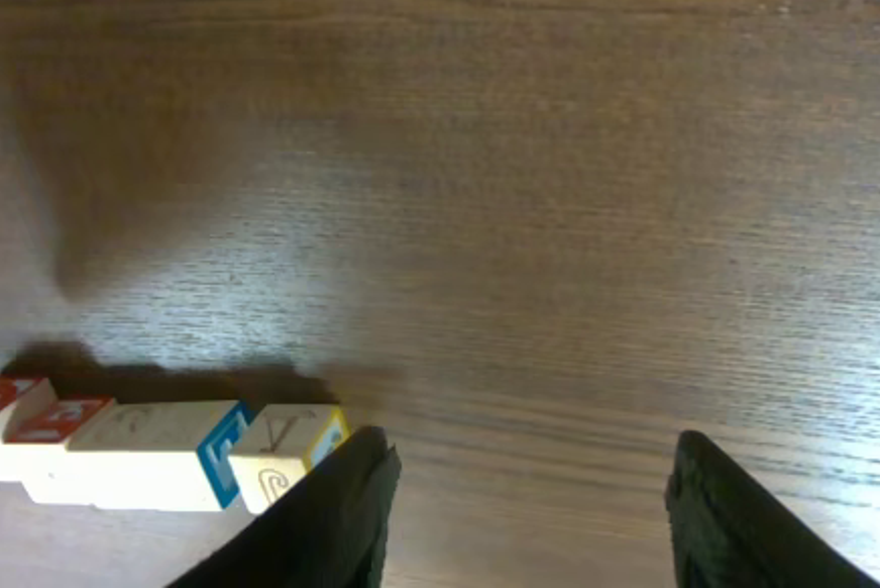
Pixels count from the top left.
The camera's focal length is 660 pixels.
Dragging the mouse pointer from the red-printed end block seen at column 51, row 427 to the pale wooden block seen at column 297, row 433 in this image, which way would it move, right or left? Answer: right
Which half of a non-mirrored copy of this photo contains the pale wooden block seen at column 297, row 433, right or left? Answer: left
